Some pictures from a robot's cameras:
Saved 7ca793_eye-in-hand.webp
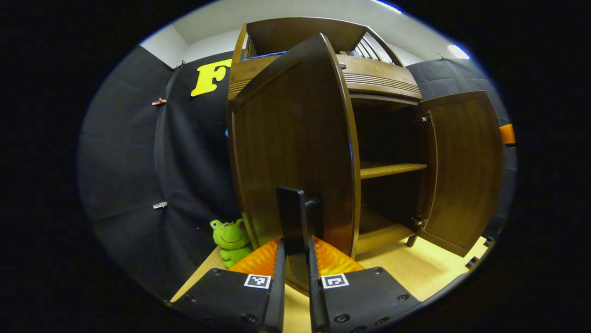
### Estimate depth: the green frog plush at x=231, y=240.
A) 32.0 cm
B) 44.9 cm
B

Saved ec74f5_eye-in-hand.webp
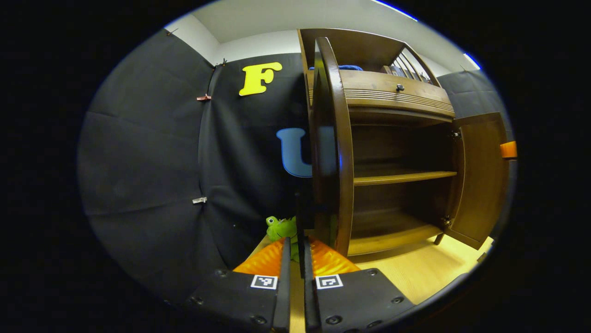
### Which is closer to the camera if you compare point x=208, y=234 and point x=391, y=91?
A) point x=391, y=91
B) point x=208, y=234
A

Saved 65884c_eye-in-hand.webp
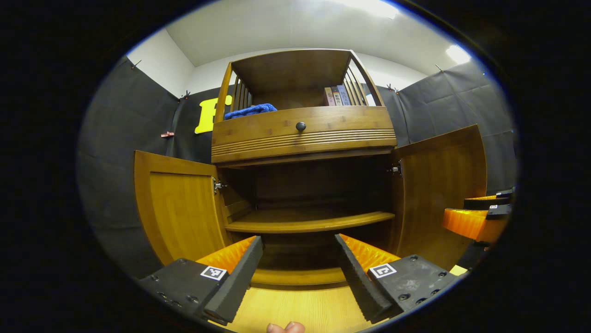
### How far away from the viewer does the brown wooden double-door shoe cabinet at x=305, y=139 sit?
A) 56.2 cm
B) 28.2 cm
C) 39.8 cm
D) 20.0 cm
C

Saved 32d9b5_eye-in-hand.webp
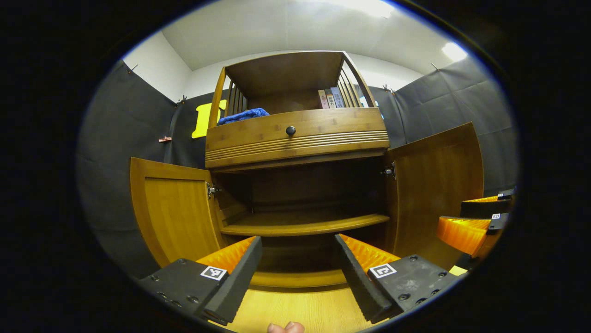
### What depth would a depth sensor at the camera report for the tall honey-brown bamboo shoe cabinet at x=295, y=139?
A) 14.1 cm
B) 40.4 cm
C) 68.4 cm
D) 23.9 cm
B

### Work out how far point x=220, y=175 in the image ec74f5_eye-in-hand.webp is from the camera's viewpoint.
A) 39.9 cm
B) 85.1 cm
B

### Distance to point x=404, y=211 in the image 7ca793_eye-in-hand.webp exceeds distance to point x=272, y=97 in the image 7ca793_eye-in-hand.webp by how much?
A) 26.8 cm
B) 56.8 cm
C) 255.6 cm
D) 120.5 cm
A

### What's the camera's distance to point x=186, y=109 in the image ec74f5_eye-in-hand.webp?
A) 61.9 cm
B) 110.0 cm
A

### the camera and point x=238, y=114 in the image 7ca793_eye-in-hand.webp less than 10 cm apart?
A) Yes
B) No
B

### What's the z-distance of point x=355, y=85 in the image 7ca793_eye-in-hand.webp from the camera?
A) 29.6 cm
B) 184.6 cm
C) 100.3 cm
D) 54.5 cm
A

